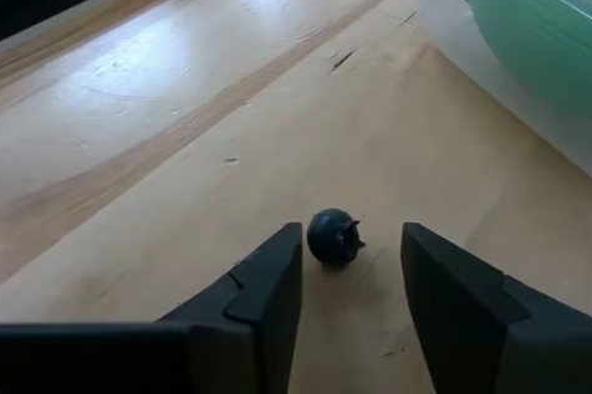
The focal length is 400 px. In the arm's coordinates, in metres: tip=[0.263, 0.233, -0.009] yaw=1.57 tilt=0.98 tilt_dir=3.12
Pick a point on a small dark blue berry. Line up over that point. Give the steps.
Small dark blue berry: pixel (335, 239)
Spot straight below the gripper: (358, 248)
Offset right in the picture ≈ -0.006 m
Offset up in the picture ≈ 0.001 m
Picture right, in the arm's axes = (cos(yaw), sin(yaw)) = (cos(1.57), sin(1.57)) = (0.001, 1.000)
Picture up, in the arm's axes = (-sin(yaw), cos(yaw)) = (-1.000, 0.001)
Move = offset right * picture right + offset up * picture up = -0.006 * (0.001, 1.000) + 0.001 * (-1.000, 0.001) = (-0.001, -0.006) m
Goal = tip + move = (0.263, 0.233) + (-0.001, -0.006) = (0.262, 0.227) m
Length of the move = sqrt((-0.001)^2 + (-0.006)^2) = 0.006 m
Lined up already (within 0.02 m)? 0.006 < 0.02, so yes
